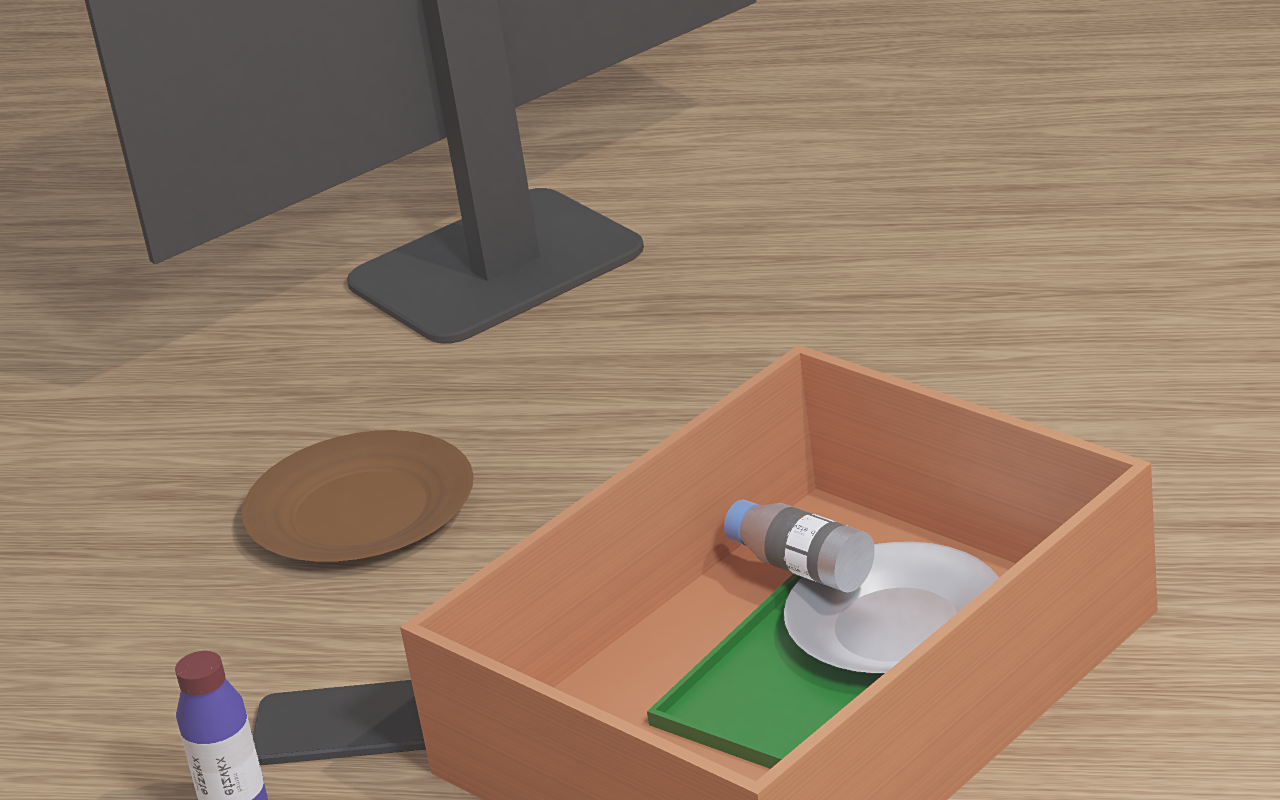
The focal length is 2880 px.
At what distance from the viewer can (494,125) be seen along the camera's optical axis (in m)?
2.39

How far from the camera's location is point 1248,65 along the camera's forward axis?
103.32 inches

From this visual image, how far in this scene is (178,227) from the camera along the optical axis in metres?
2.27

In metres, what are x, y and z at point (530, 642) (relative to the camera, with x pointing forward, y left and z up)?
(1.925, 0.073, -0.162)

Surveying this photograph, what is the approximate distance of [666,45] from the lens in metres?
2.83

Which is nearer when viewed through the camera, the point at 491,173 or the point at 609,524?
the point at 609,524

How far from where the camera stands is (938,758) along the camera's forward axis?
178.6cm

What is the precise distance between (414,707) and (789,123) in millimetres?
885

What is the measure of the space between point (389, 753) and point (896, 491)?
16.27 inches

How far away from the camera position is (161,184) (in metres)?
2.25

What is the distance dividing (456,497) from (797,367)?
28.2cm

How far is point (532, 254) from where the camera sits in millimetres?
2462

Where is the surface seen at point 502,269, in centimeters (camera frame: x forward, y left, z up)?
(244.8, 11.7, 11.1)

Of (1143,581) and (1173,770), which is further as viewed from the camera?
(1143,581)

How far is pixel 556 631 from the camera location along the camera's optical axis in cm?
194.2

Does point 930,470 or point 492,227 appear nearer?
point 930,470

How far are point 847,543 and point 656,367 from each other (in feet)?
1.31
